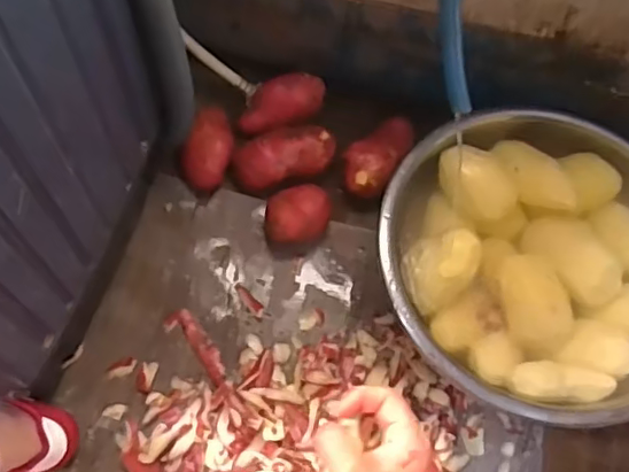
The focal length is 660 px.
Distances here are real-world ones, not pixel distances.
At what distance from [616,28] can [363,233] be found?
0.377m

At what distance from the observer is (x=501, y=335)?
2.438 feet

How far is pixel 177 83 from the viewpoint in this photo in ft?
2.427

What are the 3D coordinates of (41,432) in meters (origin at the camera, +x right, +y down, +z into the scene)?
(-0.287, 0.206, 0.677)

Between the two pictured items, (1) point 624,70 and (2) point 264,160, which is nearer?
(1) point 624,70

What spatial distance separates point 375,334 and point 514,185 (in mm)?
251

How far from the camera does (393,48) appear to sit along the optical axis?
847 mm

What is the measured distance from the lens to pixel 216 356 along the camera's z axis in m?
0.802

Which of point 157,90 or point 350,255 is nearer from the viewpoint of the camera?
point 157,90

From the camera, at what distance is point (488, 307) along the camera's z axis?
764mm

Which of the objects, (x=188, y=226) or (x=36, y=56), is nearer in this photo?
(x=36, y=56)

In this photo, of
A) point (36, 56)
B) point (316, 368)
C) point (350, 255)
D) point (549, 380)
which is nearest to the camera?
point (36, 56)

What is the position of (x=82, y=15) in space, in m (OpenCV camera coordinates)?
(-0.192, -0.182, 0.542)

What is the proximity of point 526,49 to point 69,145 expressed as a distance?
0.531 m

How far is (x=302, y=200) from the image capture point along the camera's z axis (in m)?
0.849

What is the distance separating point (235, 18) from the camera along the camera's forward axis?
86.7cm

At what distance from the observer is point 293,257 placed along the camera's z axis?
2.852ft

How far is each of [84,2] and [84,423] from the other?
0.474 m

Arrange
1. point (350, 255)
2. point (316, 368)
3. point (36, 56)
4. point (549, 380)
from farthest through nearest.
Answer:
point (350, 255) → point (316, 368) → point (549, 380) → point (36, 56)

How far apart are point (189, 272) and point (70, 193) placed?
26.2 centimetres

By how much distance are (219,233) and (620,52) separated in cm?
52.5

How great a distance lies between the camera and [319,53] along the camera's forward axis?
2.884 ft

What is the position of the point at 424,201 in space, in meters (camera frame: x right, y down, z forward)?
(0.136, -0.043, 0.825)
